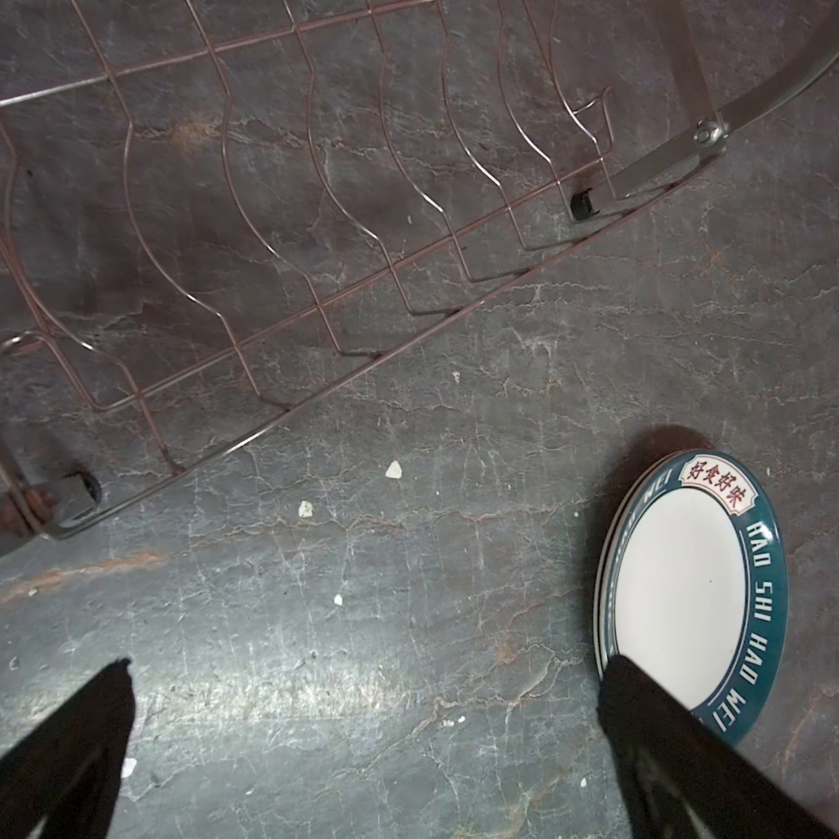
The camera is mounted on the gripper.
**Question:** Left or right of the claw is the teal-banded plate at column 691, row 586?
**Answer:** right

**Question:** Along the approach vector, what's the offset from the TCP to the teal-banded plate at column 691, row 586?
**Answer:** 16.8 centimetres

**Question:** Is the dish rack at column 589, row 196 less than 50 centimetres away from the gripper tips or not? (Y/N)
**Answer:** Y

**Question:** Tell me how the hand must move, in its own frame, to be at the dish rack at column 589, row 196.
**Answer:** right: 13.5 centimetres, then up: 7.1 centimetres, then forward: 24.0 centimetres

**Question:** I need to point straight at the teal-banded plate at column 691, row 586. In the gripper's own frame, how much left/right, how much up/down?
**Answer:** right: 21.7 centimetres, then down: 14.6 centimetres

